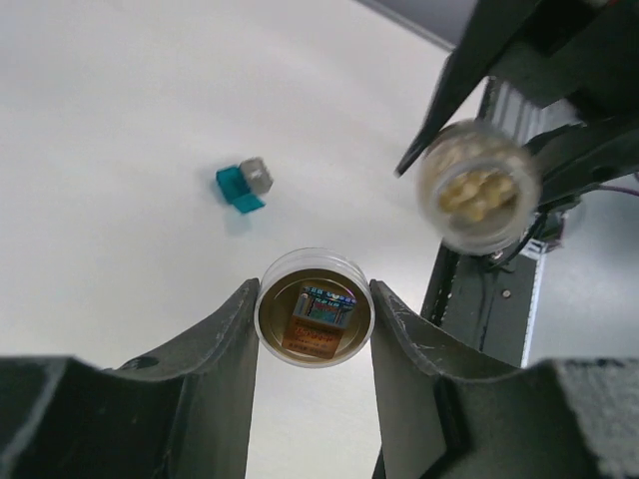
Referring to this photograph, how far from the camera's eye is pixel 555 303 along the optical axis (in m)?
0.538

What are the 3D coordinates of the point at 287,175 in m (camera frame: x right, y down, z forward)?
(-0.045, -0.084, 0.488)

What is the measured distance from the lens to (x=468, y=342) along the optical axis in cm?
48.4

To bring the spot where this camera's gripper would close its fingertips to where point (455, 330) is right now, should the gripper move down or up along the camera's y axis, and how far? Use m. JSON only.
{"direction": "down", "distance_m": 0.092}

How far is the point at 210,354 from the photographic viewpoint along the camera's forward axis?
0.081m

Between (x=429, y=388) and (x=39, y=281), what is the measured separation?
1.414 feet

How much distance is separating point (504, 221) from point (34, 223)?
1.442 feet

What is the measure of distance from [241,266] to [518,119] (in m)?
0.508

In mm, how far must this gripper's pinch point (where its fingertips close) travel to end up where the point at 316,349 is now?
23

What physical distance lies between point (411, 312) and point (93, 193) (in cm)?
42.1

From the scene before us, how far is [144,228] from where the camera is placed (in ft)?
1.385

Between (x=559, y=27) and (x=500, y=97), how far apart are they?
524 mm

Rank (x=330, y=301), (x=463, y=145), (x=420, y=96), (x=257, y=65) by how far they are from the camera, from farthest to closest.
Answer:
(x=420, y=96) → (x=257, y=65) → (x=463, y=145) → (x=330, y=301)

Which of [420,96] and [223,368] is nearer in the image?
[223,368]

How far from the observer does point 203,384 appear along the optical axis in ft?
0.239

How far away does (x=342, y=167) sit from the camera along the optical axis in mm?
514

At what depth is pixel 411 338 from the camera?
90 mm

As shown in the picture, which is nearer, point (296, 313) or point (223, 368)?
point (223, 368)

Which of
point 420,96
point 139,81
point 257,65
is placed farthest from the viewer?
point 420,96

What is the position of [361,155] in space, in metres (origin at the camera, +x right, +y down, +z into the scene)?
(0.053, -0.118, 0.528)

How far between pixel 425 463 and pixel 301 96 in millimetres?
518

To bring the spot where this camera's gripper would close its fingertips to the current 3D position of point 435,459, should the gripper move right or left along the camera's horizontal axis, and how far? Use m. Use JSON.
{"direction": "right", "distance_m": 0.023}

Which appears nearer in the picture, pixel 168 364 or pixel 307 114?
pixel 168 364

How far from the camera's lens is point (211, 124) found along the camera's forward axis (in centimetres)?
48.1

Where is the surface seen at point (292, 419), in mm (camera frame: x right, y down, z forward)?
(-32, 184, 405)

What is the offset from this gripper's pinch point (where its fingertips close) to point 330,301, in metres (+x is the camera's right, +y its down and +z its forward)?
(0.005, 0.003, -0.014)

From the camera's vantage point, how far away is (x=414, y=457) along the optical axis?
8.1 centimetres
